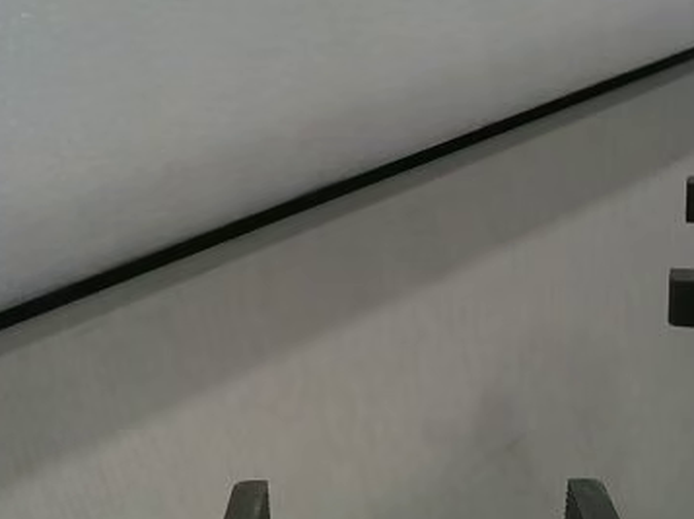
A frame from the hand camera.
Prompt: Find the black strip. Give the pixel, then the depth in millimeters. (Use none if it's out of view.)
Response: (341,193), 573 millimetres

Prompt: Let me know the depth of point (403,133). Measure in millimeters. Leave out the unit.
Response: 594

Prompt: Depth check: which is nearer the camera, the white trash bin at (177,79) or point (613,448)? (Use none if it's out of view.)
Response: none

